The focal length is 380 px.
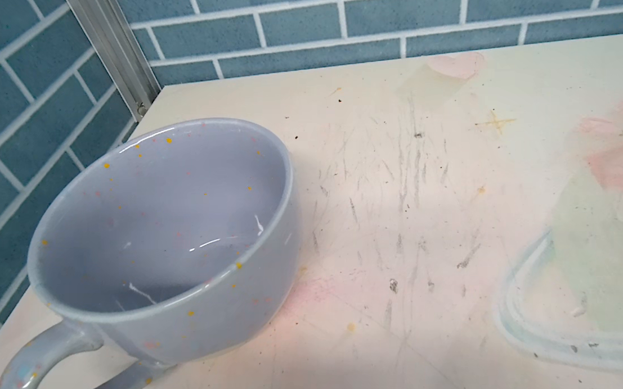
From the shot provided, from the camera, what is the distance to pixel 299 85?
1.270 feet

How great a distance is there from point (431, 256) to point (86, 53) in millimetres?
390

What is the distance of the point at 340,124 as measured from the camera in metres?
0.330

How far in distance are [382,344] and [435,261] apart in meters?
0.057

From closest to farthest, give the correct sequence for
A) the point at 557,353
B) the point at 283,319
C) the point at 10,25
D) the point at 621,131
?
1. the point at 557,353
2. the point at 283,319
3. the point at 621,131
4. the point at 10,25

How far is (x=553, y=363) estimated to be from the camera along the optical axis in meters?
0.164

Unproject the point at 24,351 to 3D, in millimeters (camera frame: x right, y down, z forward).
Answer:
(-100, 52, 141)

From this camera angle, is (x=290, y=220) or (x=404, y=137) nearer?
(x=290, y=220)

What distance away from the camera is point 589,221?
20.9 cm

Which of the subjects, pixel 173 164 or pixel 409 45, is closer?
pixel 173 164

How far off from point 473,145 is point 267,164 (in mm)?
166

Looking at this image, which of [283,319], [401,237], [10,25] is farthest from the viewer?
[10,25]

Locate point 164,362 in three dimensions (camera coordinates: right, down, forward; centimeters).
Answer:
(-6.2, 6.7, 16.6)

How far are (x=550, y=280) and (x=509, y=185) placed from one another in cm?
6.9

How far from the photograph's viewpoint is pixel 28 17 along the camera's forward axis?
350 millimetres

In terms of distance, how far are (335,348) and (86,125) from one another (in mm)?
345

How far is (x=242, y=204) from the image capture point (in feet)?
0.746

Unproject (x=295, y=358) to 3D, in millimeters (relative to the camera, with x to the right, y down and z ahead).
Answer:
(-7, 79, 192)

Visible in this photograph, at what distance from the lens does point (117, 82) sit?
17.27 inches

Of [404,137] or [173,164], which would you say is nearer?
[173,164]

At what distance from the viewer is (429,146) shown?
283 millimetres

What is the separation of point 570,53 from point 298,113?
25.7 cm

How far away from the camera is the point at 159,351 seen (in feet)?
0.507
